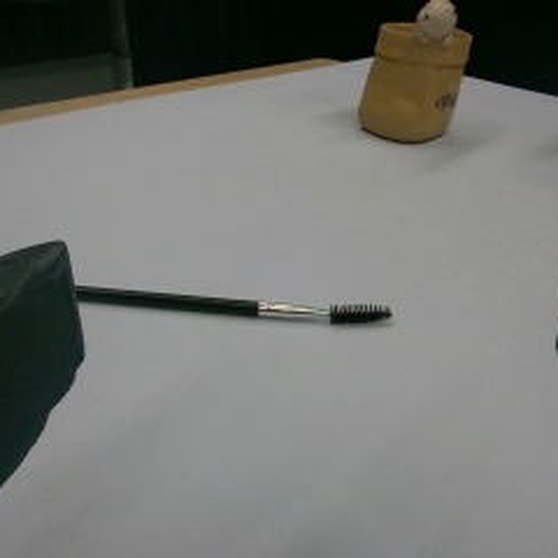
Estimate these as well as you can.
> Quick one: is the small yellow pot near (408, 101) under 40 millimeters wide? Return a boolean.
false
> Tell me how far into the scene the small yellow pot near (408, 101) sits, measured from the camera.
385 millimeters
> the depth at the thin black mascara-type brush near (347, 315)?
210 millimeters
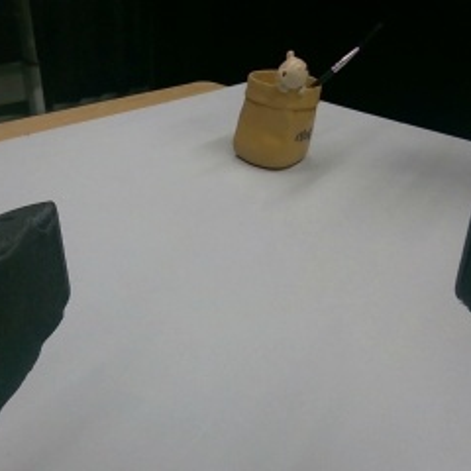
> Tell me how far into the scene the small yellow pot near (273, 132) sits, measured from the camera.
397 millimeters
